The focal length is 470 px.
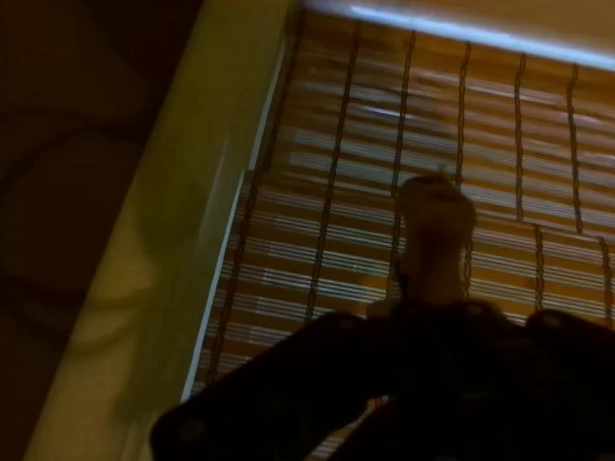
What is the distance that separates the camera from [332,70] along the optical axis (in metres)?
0.421

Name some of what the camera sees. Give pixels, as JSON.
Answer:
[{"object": "pale knob", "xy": [436, 234]}]

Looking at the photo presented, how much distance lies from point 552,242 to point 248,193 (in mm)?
238

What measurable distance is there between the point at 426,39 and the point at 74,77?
12.20 inches

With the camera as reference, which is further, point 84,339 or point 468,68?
point 468,68

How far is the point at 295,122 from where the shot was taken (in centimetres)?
39.1

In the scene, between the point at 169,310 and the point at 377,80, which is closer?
the point at 169,310

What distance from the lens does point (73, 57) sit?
394mm

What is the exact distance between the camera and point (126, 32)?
1.341ft

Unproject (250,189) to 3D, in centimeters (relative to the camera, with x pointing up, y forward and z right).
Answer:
(3.1, 35.6, -4.3)

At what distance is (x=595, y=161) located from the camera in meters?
0.400

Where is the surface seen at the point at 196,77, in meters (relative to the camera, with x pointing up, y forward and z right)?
(0.103, 0.322, -0.074)

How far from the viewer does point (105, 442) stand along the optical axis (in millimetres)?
233

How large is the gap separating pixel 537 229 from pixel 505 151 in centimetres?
7.7

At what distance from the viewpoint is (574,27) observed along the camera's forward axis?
0.411 m

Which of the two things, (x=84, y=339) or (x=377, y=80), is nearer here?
(x=84, y=339)

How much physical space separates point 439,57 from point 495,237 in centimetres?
19.2

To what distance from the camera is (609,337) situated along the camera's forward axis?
11.0 cm
